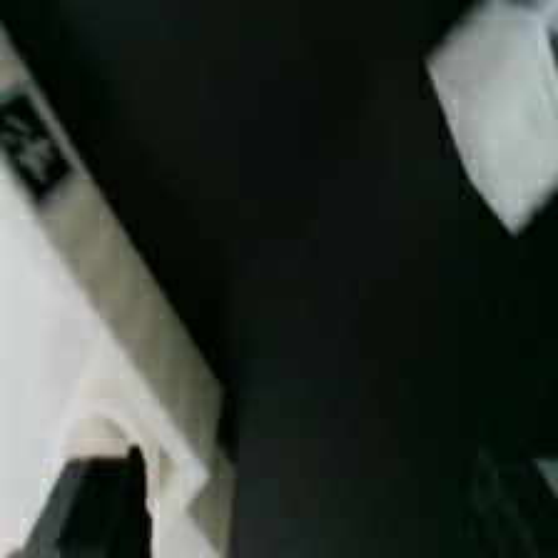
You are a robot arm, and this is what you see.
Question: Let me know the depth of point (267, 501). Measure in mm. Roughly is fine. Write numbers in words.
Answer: One hundred seventy-six millimetres

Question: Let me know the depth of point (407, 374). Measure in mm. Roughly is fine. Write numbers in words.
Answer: One hundred sixty-two millimetres

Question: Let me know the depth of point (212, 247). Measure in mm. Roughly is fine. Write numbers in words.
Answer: One hundred forty-six millimetres

